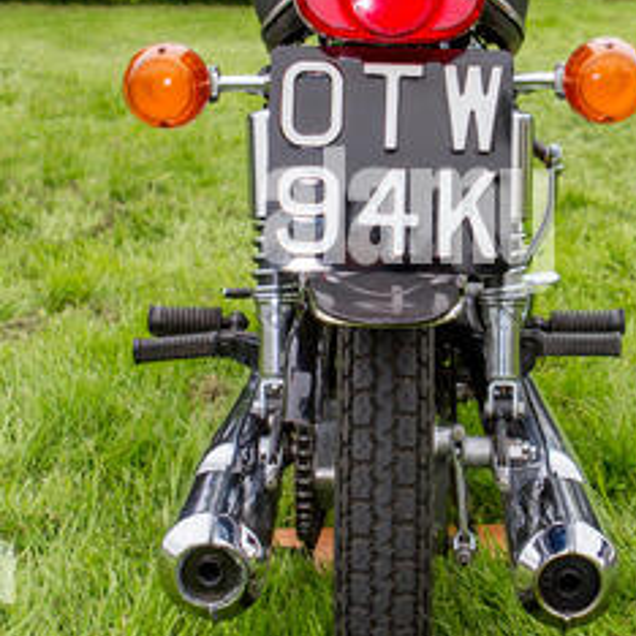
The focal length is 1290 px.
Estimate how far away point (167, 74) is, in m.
1.441
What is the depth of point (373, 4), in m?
1.275
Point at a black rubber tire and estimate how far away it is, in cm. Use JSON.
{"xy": [384, 558], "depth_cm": 129.3}
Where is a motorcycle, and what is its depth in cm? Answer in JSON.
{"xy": [387, 237], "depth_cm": 131.8}
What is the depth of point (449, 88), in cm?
132.3
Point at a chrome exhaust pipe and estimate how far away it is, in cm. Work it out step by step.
Pixel: (224, 523)
Opposite edges: (205, 615), (254, 379)
Apparent span = sqrt((254 - 205)^2 + (615 - 379)^2) = 241 px
Real span: about 25.3 cm
Depth = focal length * real span / apparent span = 1290 * 25.3 / 241 = 135.4 cm
